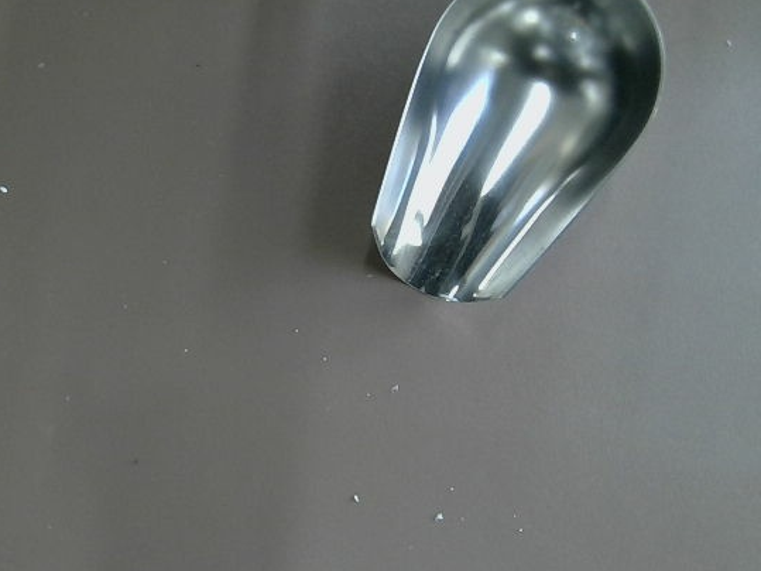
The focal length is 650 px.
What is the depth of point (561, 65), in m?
0.286
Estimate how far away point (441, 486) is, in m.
0.307
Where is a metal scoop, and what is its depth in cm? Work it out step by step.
Position in the image: (537, 85)
Edge pixels: (408, 99), (611, 167)
Apparent size = sqrt((611 - 408)^2 + (167 - 99)^2) = 214 px
Real size: about 9.2 cm
Distance = focal length * real size / apparent size = 650 * 9.2 / 214 = 27.9 cm
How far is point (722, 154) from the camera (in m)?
0.307
